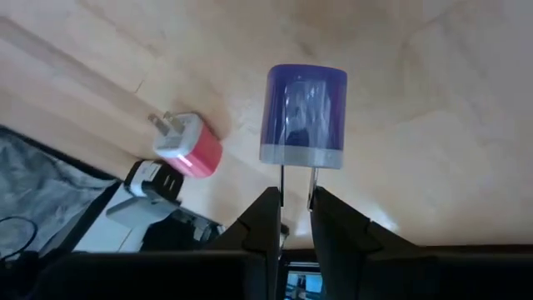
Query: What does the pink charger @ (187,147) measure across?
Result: 1.9 inches.
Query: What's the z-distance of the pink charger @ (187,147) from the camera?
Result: 6.7 inches.
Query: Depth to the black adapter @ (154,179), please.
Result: 9.5 inches.
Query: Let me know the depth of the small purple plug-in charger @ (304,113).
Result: 4.1 inches.
